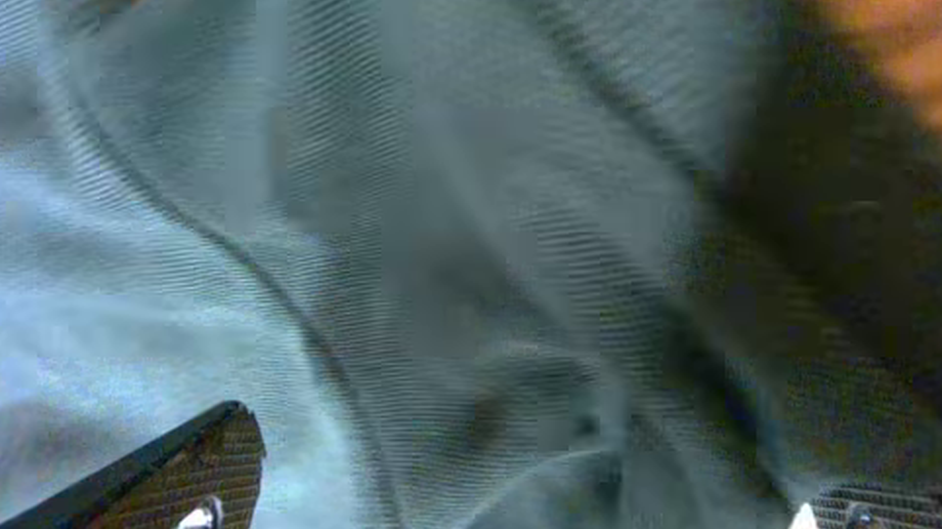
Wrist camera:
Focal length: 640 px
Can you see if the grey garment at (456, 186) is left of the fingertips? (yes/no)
yes
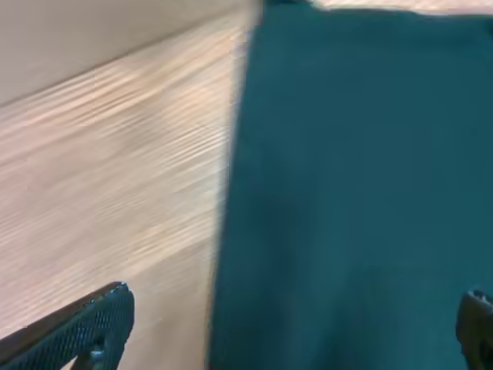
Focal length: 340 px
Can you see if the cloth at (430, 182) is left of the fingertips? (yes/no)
no
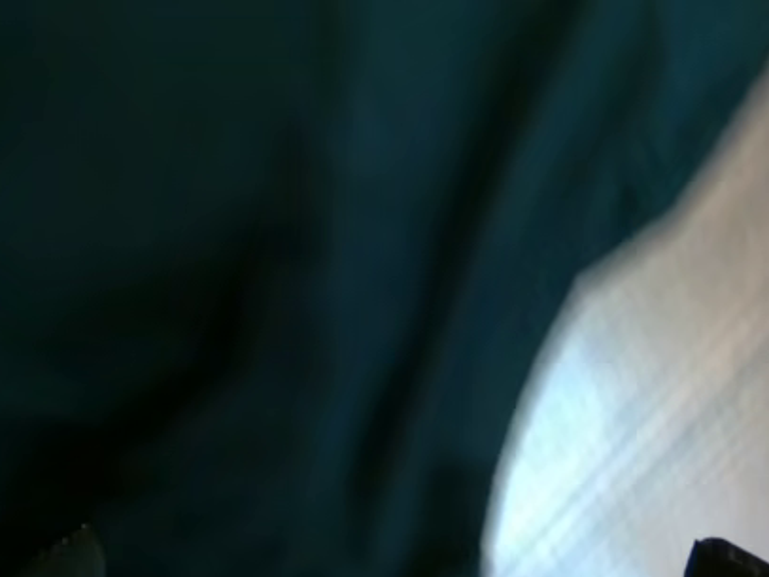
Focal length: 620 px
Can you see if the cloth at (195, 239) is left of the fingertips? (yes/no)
yes
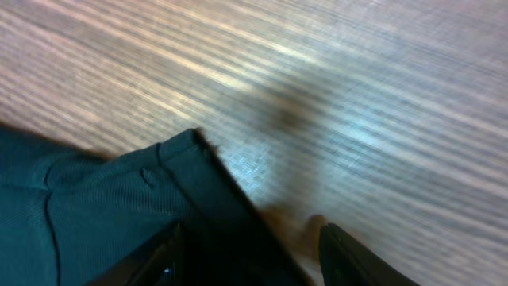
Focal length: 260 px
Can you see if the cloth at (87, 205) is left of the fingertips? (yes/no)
yes
